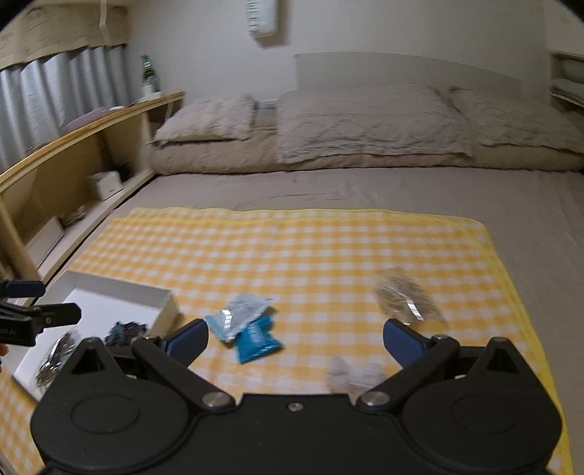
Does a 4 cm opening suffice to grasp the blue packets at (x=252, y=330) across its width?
No.
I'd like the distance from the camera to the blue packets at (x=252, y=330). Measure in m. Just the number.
0.364
